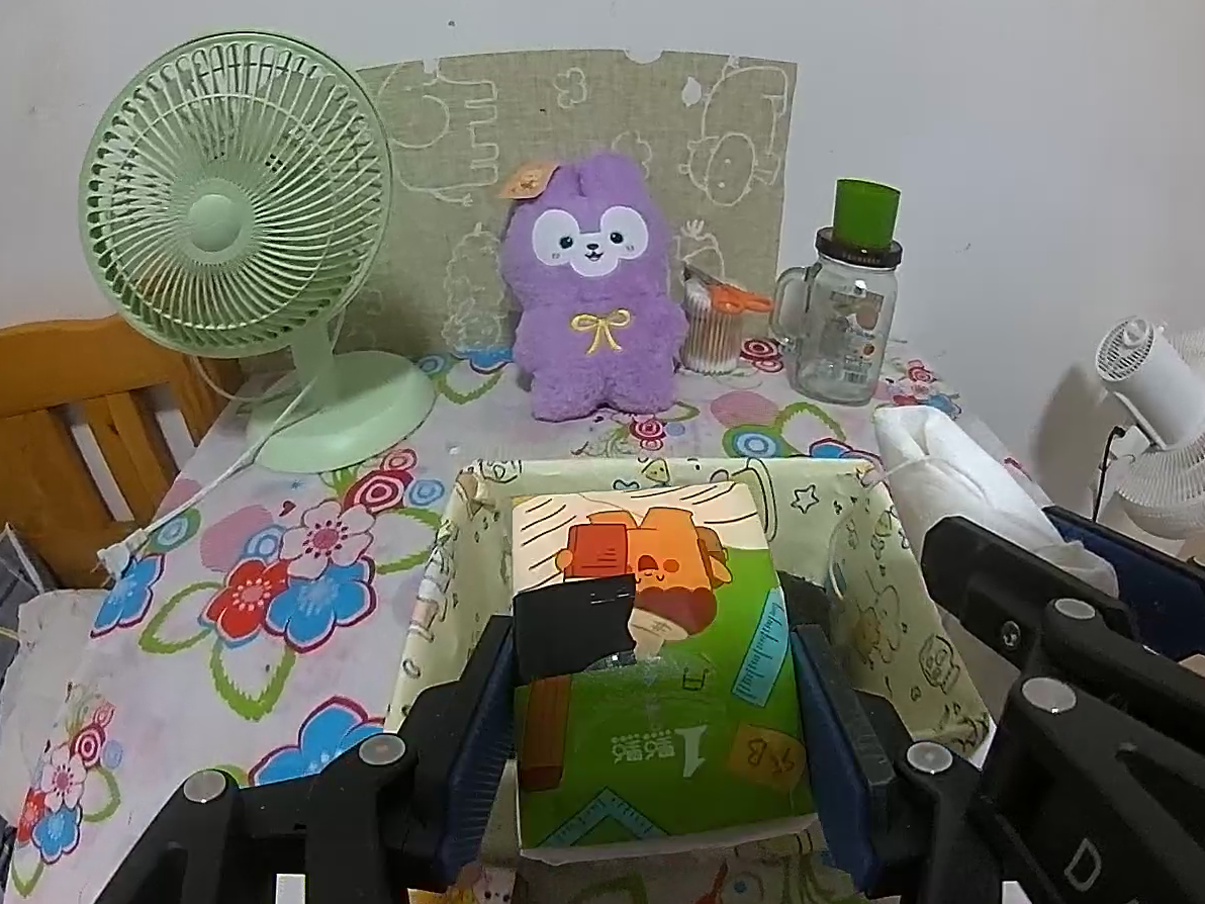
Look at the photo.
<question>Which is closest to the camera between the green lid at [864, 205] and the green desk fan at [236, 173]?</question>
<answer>green desk fan</answer>
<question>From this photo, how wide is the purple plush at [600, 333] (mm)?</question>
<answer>120</answer>
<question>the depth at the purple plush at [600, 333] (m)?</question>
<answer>0.457</answer>
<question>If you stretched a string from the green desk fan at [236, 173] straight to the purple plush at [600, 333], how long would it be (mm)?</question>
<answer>283</answer>
